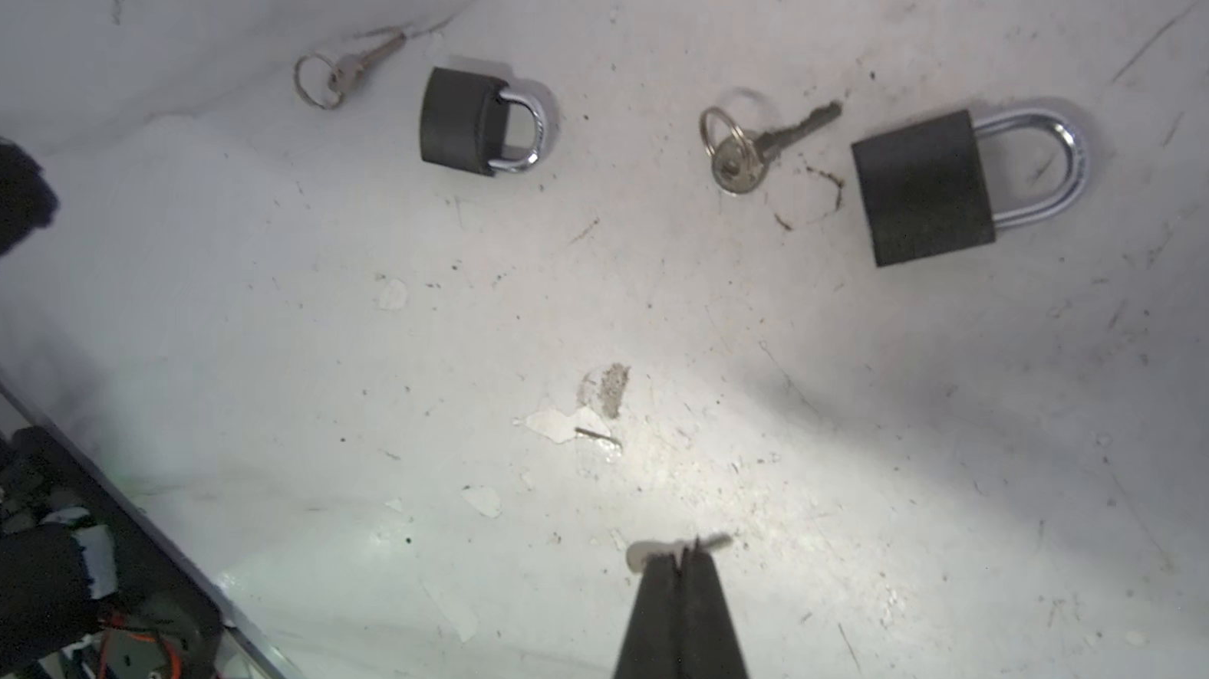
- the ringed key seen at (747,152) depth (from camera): 0.151 m
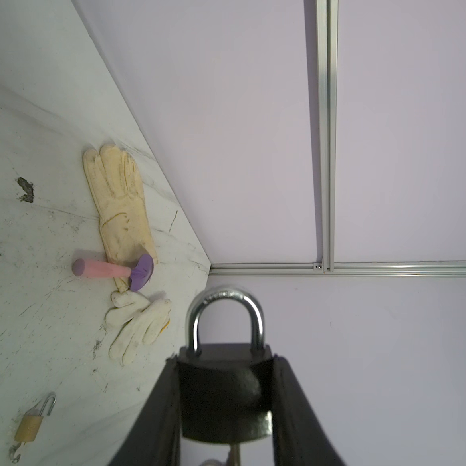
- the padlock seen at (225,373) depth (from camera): 0.089 m
